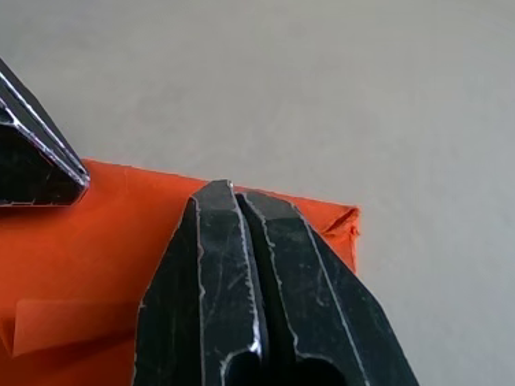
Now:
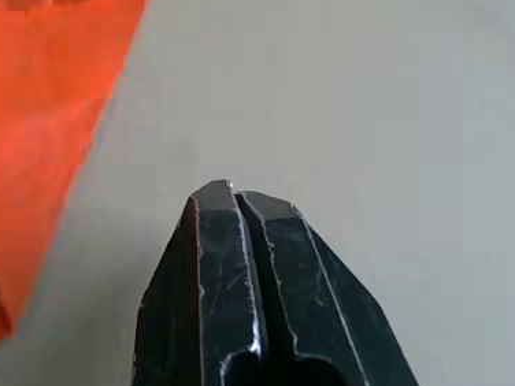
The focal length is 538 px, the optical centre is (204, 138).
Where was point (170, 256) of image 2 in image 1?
on the gripper
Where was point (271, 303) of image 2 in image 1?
on the gripper
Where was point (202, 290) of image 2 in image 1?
on the gripper
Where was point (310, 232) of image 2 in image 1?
on the gripper
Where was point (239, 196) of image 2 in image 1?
on the gripper
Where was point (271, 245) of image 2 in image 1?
on the gripper
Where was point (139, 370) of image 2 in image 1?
on the gripper
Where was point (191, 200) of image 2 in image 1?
on the gripper
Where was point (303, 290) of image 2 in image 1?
on the gripper
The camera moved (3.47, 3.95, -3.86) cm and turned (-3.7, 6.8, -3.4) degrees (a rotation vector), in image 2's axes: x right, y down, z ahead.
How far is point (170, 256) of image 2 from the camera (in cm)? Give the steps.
Match in image 1: it moves with the camera, so can't triangulate
Estimated depth: about 7.2 cm
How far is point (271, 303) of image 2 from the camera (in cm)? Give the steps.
Match in image 1: it moves with the camera, so can't triangulate
Estimated depth: about 6.3 cm
